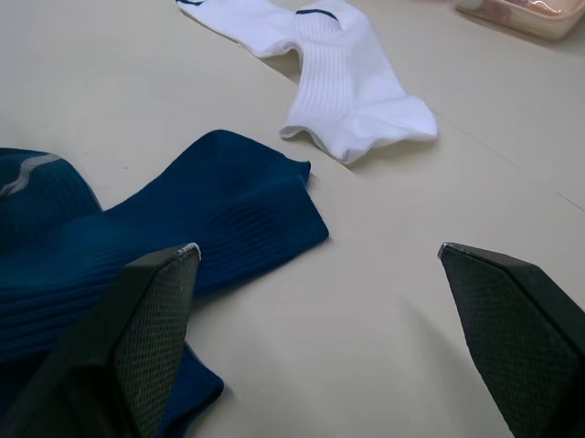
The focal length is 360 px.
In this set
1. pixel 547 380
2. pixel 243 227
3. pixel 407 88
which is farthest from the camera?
pixel 407 88

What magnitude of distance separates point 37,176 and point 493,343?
216 millimetres

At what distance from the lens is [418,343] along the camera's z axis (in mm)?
138

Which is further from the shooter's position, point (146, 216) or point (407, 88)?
point (407, 88)

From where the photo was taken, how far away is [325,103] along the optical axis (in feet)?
0.77

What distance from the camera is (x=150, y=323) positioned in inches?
2.69

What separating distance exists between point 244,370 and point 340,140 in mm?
135

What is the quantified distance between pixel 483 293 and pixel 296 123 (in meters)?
0.16

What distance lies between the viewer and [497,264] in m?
0.08

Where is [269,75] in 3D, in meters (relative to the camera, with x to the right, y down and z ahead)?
(-0.017, -0.108, 0.269)

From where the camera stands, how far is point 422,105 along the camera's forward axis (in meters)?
0.23

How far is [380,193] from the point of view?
7.64 inches

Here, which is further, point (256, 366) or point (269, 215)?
point (269, 215)

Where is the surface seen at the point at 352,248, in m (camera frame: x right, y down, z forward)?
(0.029, 0.015, 0.171)

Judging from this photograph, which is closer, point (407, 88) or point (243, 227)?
point (243, 227)

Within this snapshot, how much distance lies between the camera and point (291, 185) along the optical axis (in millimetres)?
176

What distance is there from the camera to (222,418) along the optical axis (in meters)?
0.12

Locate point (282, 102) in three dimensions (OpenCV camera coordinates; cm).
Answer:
(-0.6, -8.0, 24.7)

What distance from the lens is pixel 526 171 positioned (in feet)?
0.69

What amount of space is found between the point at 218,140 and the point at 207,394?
12.7cm

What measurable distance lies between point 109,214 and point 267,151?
3.41 inches

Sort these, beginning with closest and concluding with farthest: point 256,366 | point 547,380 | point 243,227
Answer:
point 547,380 → point 256,366 → point 243,227

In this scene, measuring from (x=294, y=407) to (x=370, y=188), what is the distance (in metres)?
0.12
